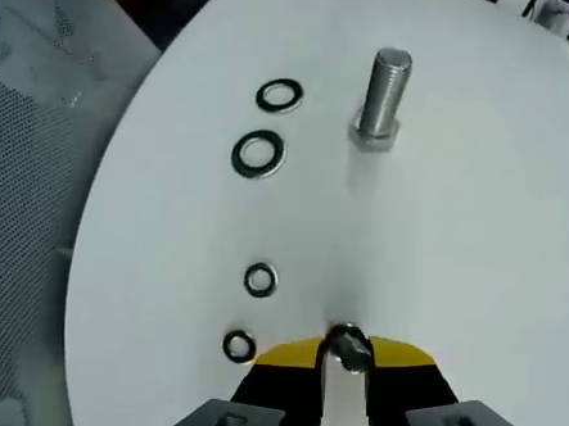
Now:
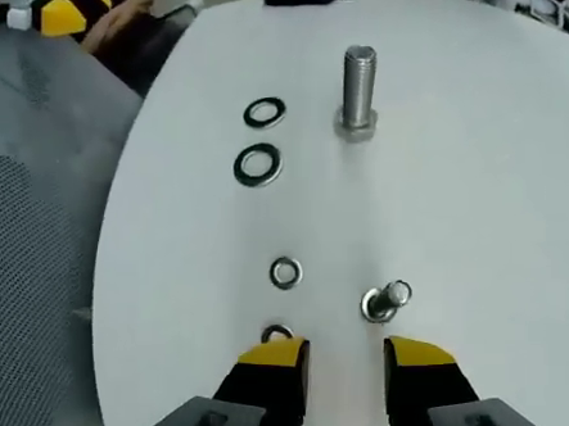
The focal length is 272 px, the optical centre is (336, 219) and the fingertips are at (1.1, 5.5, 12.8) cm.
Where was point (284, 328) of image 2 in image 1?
[247, 335]
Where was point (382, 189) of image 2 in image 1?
[384, 209]
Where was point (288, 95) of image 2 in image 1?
[309, 80]
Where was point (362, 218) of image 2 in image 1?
[355, 237]
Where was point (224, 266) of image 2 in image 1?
[200, 258]
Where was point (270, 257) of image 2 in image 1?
[248, 260]
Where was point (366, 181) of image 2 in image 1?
[370, 196]
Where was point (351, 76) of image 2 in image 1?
[378, 81]
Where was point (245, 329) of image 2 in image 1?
[209, 332]
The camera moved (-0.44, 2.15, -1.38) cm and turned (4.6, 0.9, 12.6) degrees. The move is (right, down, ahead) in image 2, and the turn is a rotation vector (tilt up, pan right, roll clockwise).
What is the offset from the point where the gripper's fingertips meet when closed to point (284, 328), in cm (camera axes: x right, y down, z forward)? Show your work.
Match in image 1: (247, 335)
Lens distortion: too large to triangulate
Depth by eye ≈ 14.0 cm
Right of the camera ≈ -2.9 cm
Down from the camera ≈ 6.0 cm
From the fingertips = (right, down, depth) − fingertips = (-2.9, 6.0, 14.0) − (1.1, 5.5, 12.8) = (-4.0, 0.5, 1.2) cm
If I closed now, would that point be between the fingertips? maybe
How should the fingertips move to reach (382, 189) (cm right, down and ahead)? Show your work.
Match in image 1: (384, 209)
Lens distortion: small
Corrected for the turn = (384, 209) rotated by (-4.6, -0.9, -12.6) degrees = (379, 221)
Parallax in y = 221 − 189 = 32 px
Pixels from centre = 221 − 219 = 2 px
Depth = (focal length × move down − pixels from centre × move ahead) / parallax = (272 × 2.15 − 2 × (-1.38)) / 32 = (584.8 − (-2.76)) / 32 = 587.56 / 32 = 18.4 cm
Right of the camera = (x − centre x) × depth / focal length = (382 − 336) × 18.4 / 272 = 3.1 cm
Down from the camera = (y − centre y) × depth / focal length = (189 − 219) × 18.4 / 272 = -2.0 cm
From the fingertips = (right, down, depth) − fingertips = (3.1, -2.0, 18.4) − (1.1, 5.5, 12.8) = (2.0, -7.5, 5.6) cm
If I closed now, would that point be between the fingertips? no
